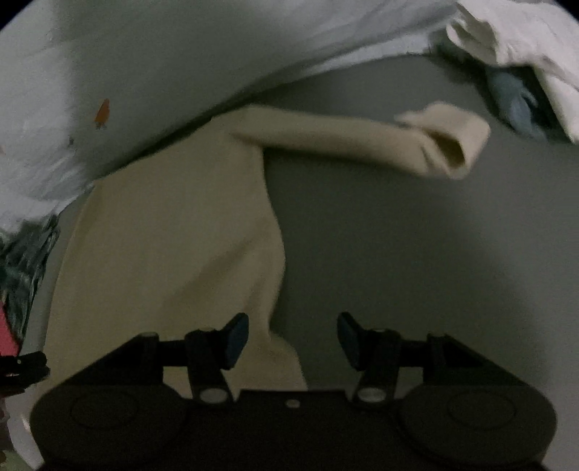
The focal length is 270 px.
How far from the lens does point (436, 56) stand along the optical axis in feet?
1.149

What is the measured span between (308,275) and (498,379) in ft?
0.572

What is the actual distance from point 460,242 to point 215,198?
0.259m

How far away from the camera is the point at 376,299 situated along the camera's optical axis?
188mm

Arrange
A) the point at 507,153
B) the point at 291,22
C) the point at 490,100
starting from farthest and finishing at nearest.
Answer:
the point at 291,22, the point at 490,100, the point at 507,153

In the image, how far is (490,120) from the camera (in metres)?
0.236

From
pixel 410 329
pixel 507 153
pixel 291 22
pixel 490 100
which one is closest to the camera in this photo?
pixel 410 329

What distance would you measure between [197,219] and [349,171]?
0.177m

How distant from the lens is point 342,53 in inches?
15.00

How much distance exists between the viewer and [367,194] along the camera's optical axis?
240 mm

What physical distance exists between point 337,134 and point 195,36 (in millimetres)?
295

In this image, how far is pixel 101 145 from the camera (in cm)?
43.3

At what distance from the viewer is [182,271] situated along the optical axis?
0.851 feet

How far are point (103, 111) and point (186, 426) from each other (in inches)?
22.07

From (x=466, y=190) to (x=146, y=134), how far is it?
55.0 centimetres

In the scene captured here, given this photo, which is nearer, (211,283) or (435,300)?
(435,300)

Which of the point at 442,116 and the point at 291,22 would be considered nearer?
the point at 442,116

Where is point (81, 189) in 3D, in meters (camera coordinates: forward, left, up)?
(0.528, 0.566, 0.149)

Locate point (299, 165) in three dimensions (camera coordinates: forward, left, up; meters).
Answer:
(0.293, -0.004, 0.090)

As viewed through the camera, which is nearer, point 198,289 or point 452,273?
point 452,273

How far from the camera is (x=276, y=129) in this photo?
0.300 metres

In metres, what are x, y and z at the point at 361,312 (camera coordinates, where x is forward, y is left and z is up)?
(0.187, -0.048, -0.048)

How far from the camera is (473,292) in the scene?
0.161 meters
